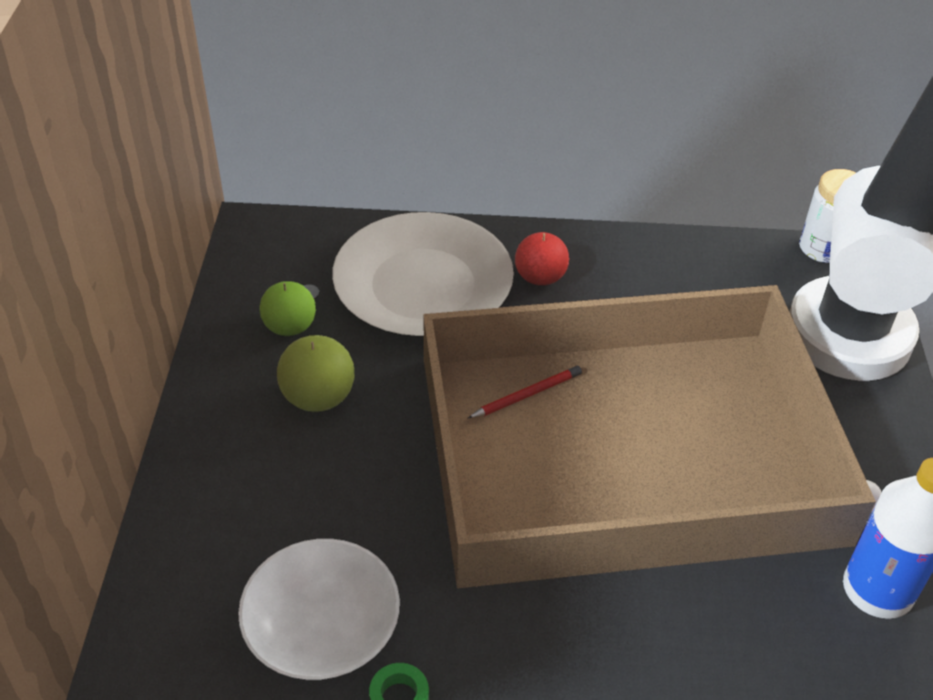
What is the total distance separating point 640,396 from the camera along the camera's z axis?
128.2 centimetres

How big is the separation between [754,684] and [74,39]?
0.818 meters

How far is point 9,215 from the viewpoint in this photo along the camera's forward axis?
85.8cm

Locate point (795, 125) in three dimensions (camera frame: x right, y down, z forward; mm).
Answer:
(865, -590, 3045)

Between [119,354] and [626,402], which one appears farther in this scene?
[626,402]

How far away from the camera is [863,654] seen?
1073 mm

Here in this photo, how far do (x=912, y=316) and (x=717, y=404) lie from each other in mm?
261

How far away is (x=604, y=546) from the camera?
1095mm

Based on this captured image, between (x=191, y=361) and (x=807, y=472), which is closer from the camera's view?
(x=807, y=472)

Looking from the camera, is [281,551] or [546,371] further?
[546,371]

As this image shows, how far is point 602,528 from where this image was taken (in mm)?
1074

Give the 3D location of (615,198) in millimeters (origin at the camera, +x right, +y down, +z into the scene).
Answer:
(363, -370, 2825)

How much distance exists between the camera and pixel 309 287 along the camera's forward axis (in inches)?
54.85

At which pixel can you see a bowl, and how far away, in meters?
(319,609), 1.091 meters

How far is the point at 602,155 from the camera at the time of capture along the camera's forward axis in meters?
2.941

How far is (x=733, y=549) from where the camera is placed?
1.129 metres

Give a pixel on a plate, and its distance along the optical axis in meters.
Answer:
(420, 270), 1.415 meters

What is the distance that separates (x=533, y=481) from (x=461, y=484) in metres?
0.075

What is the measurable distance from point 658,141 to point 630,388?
5.965 feet
